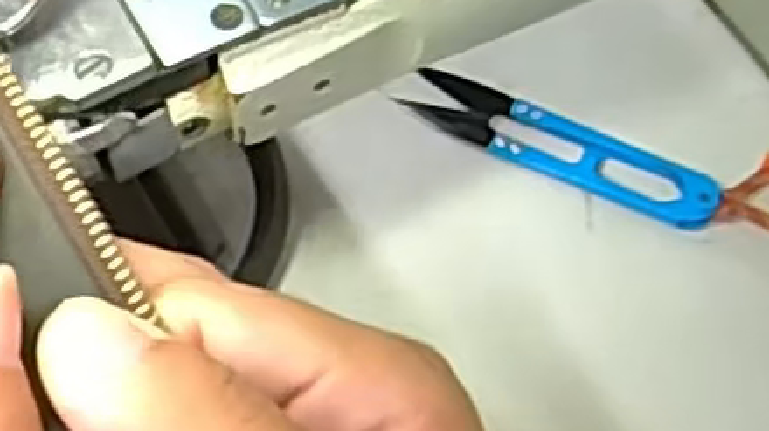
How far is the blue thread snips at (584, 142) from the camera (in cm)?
37.7
